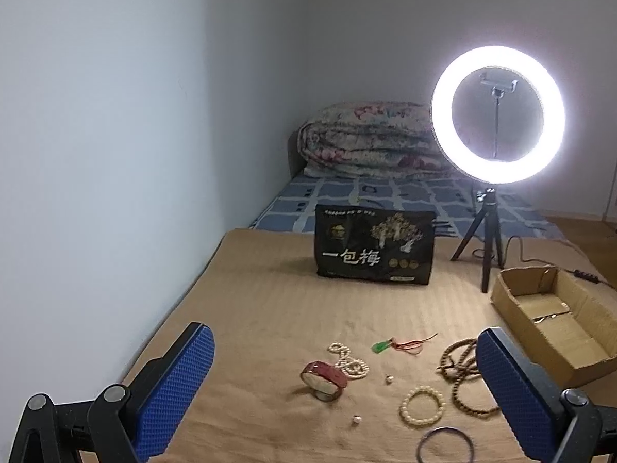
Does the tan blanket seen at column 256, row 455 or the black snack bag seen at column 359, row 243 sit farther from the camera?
the black snack bag
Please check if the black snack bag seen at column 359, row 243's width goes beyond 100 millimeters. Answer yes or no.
yes
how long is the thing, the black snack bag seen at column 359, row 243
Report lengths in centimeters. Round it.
about 23 centimeters
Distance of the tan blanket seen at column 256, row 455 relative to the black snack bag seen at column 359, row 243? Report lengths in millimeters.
about 424 millimeters
